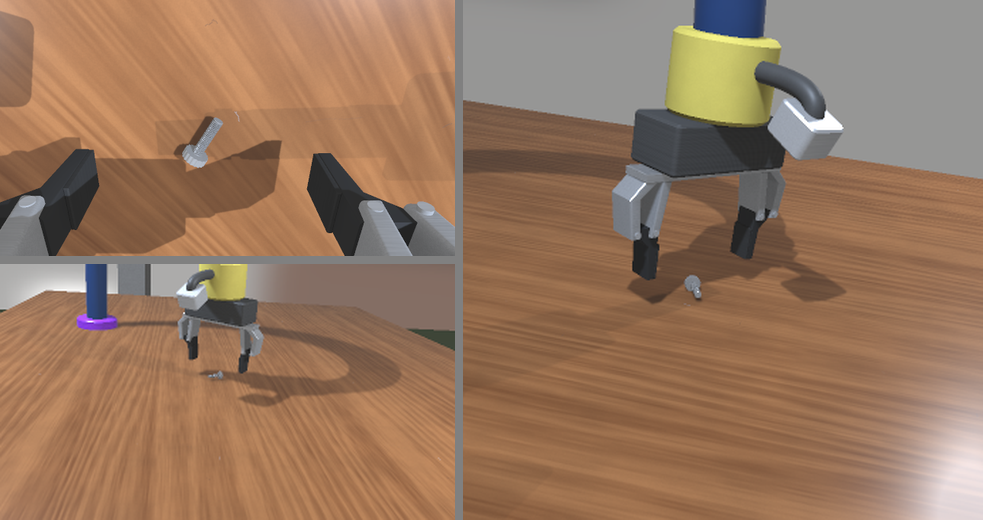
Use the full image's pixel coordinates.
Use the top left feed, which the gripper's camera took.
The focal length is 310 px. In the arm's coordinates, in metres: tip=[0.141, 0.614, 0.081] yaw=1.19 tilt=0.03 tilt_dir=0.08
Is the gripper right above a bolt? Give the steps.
Bolt: at (197, 152)
Where the gripper would land: (204, 147)
Error right in the picture ≈ -0.002 m
Error up in the picture ≈ -0.002 m
Picture right, in the arm's axes = (cos(yaw), sin(yaw)) = (cos(1.19), sin(1.19)) = (0.372, 0.928)
Picture up, in the arm's axes = (-sin(yaw), cos(yaw)) = (-0.928, 0.372)
Move = error right × picture right + error up × picture up = -0.002 × (0.372, 0.928) + (-0.002) × (-0.928, 0.372) = (0.001, -0.003) m
New position = tip + move = (0.141, 0.614) + (0.001, -0.003) = (0.142, 0.611) m
Distance to move = √(0.001² + (-0.003)²) = 0.003 m
Lined up (within 0.02 m)? 0.003 < 0.02, so yes
